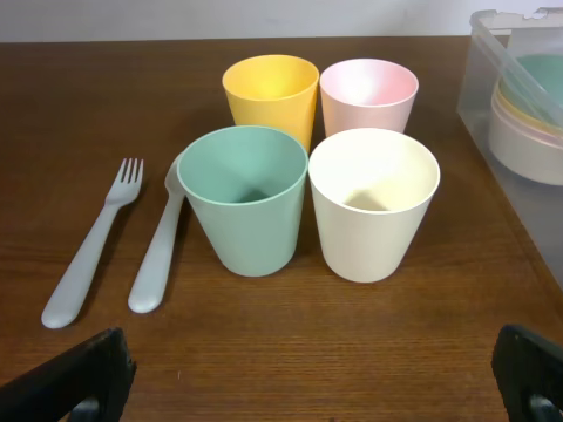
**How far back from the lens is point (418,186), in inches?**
9.3 in.

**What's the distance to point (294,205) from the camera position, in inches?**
9.0 in.

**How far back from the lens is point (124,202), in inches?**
13.1 in.

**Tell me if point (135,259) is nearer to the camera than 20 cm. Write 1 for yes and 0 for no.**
0

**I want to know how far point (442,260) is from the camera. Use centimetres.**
27.1 cm.

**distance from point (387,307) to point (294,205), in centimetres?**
9.4 cm.

